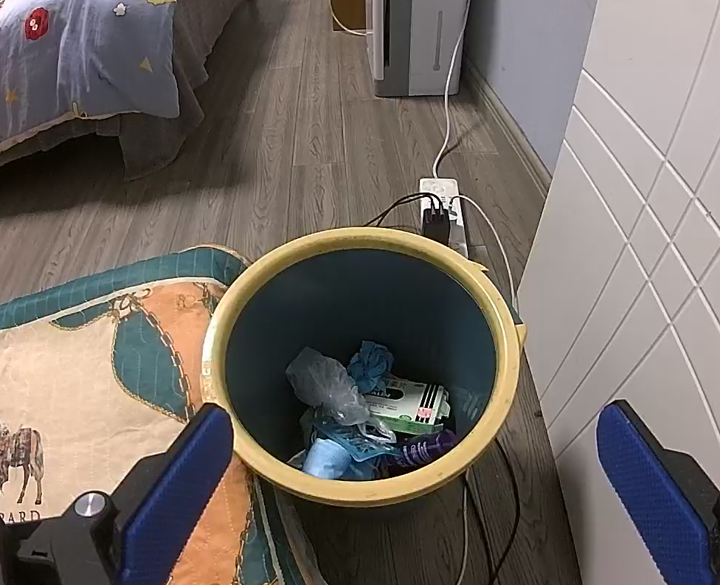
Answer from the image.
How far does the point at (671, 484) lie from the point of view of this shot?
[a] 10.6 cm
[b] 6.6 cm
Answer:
b
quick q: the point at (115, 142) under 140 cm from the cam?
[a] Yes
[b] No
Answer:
a
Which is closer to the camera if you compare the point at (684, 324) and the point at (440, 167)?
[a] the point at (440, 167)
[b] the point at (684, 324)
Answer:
b
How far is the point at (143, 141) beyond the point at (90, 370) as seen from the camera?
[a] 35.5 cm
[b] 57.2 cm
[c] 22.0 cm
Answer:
b
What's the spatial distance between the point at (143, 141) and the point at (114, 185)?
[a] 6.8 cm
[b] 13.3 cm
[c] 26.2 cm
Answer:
b
